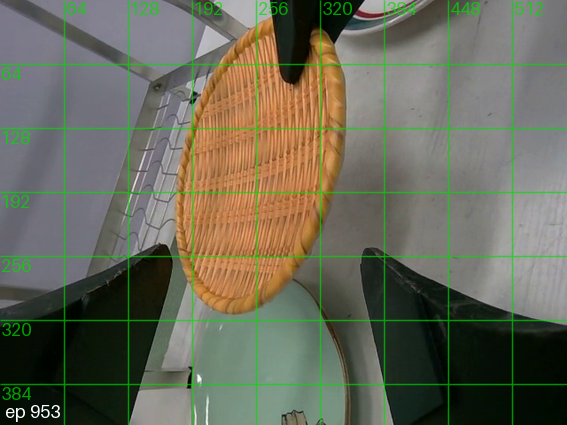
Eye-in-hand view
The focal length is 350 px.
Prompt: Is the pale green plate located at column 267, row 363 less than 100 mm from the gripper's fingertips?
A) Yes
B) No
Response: B

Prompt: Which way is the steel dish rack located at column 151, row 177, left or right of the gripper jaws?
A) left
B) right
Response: A

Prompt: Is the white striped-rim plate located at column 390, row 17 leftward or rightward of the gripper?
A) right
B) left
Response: A

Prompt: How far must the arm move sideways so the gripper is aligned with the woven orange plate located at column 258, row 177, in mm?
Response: 6 mm left

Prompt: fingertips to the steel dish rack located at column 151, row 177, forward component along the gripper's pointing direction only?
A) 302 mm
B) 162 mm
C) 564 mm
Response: A

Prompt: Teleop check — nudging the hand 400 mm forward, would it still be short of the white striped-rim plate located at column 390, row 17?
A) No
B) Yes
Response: A

